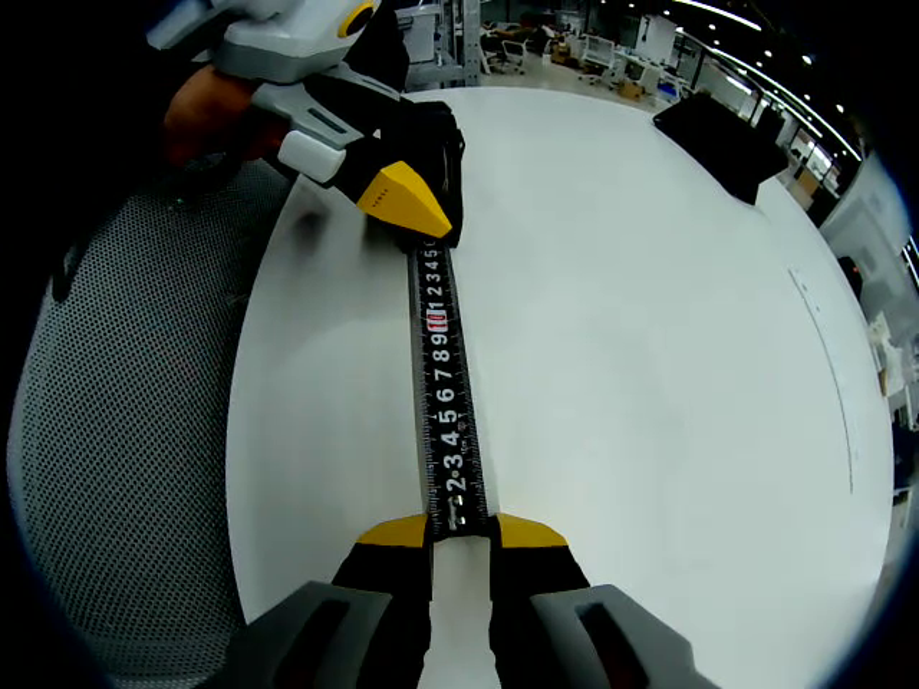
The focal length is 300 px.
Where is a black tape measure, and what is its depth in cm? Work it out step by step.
Position in the image: (448, 437)
Edge pixels: (415, 393), (470, 386)
Apparent size = sqrt((470 - 415)^2 + (393 - 386)^2) = 55 px
Physical size: about 2.4 cm
Depth = focal length * physical size / apparent size = 300 * 2.4 / 55 = 13.1 cm
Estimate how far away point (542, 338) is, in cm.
15.9
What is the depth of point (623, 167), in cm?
23.5
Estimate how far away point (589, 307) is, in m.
0.167
